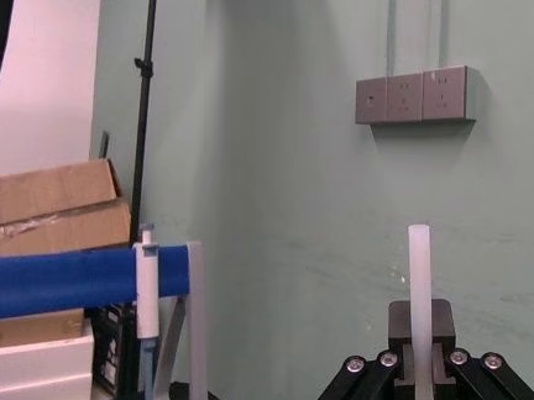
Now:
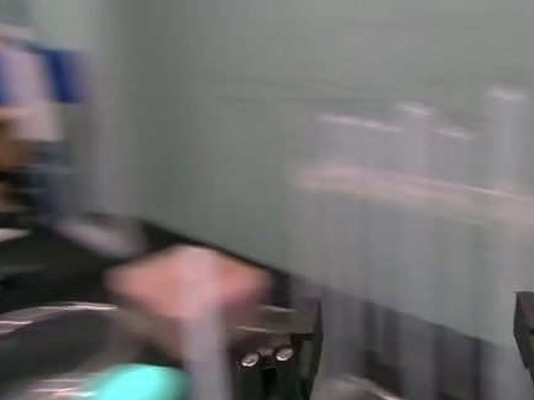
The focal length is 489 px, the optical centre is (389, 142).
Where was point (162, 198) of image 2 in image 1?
[222, 344]
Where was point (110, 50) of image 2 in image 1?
[200, 195]
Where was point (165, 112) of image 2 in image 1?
[239, 263]
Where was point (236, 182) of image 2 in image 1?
[296, 347]
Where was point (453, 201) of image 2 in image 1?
out of view
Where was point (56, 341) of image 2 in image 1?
out of view
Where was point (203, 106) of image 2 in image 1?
[275, 266]
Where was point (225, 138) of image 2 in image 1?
[291, 301]
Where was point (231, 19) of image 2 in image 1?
[313, 193]
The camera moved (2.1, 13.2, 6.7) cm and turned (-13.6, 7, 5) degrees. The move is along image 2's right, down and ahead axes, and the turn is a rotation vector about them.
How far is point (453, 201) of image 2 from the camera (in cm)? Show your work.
Match in image 1: out of view, so can't triangulate
Depth ≈ 25.8 cm
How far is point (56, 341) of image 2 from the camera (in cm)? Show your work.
Match in image 1: out of view, so can't triangulate
Depth ≈ 27.5 cm
